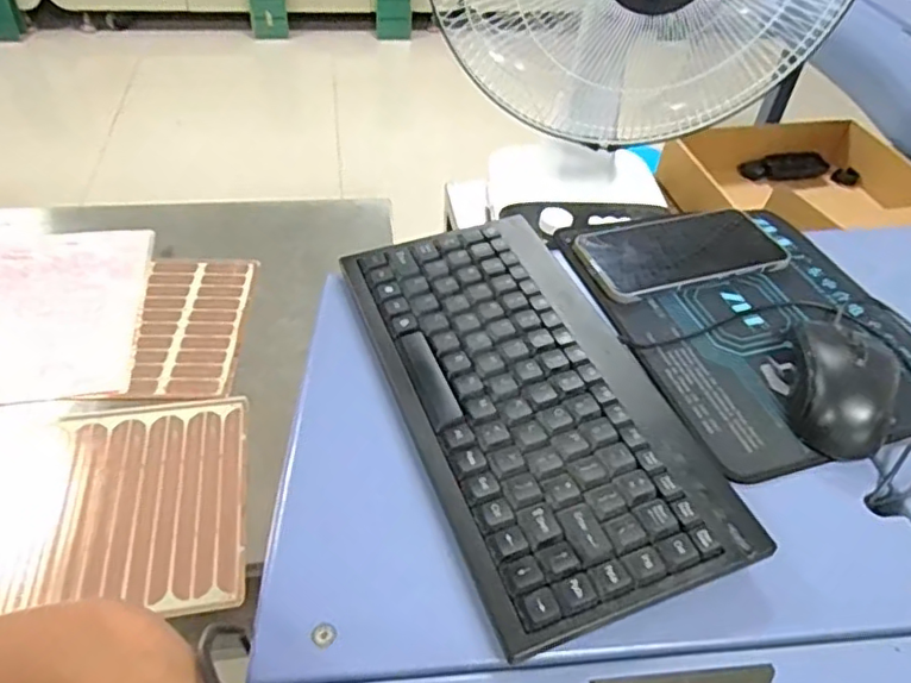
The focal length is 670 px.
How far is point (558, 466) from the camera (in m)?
0.40
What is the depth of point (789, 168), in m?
1.16
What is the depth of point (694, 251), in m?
0.53
